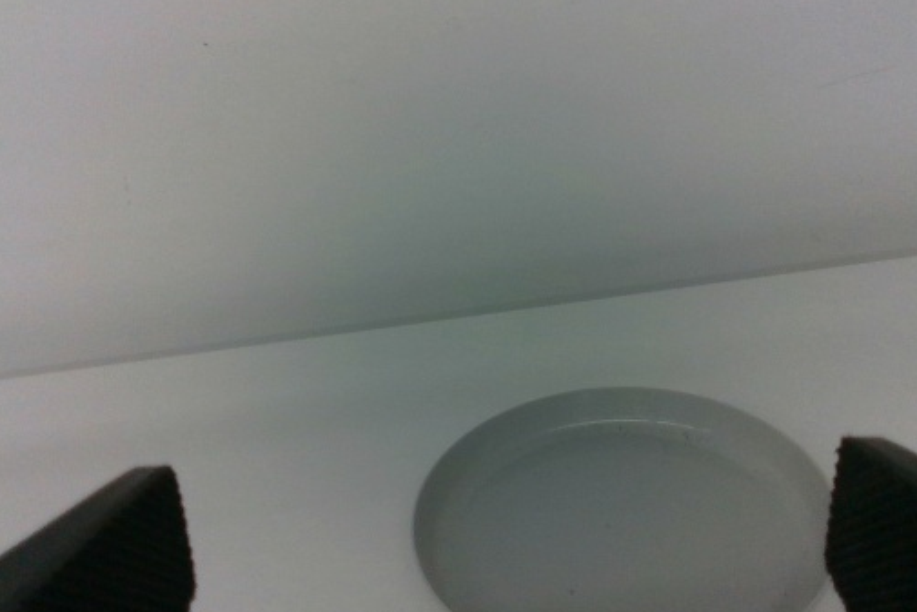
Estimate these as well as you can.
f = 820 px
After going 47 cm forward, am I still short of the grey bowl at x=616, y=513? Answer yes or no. no
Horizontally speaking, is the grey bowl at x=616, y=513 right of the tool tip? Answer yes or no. yes
